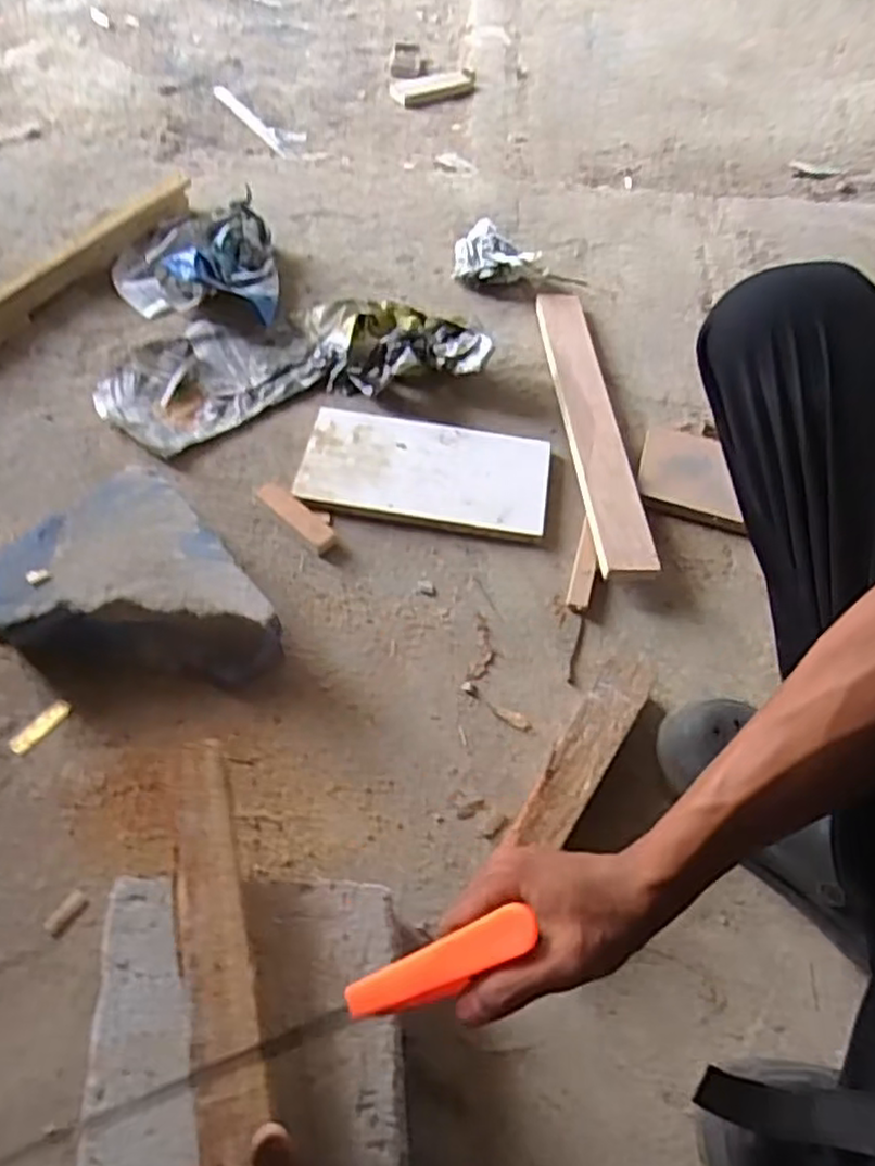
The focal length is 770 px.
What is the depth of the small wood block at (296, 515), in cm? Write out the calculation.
Edges: (265, 484), (334, 548)
Real size: about 9.9 cm
Apparent size = sqrt((334 - 265)^2 + (548 - 484)^2) = 94 px
Distance from the camera = focal length * real size / apparent size = 770 * 9.9 / 94 = 81.1 cm
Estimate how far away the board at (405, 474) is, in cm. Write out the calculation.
Edges: (303, 454), (548, 493)
Real size: about 27.7 cm
Apparent size = sqrt((548 - 303)^2 + (493 - 454)^2) = 248 px
Distance from the camera = focal length * real size / apparent size = 770 * 27.7 / 248 = 86.0 cm
